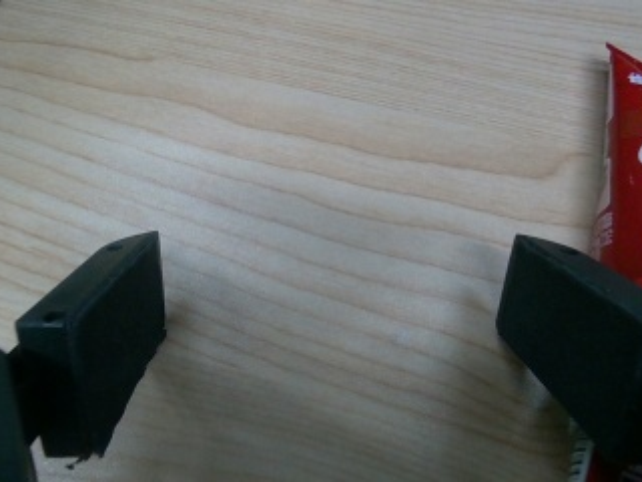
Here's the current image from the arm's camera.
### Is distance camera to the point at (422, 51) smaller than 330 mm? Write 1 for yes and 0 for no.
1

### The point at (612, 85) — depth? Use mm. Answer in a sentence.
Looking through the camera, the point at (612, 85) is about 129 mm away.

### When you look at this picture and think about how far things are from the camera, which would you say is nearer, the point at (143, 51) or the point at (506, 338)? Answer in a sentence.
Measured from the camera, the closer of the point at (143, 51) and the point at (506, 338) is the point at (506, 338).

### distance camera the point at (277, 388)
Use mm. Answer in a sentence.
From the viewpoint of this photo, the point at (277, 388) is 95 mm away.

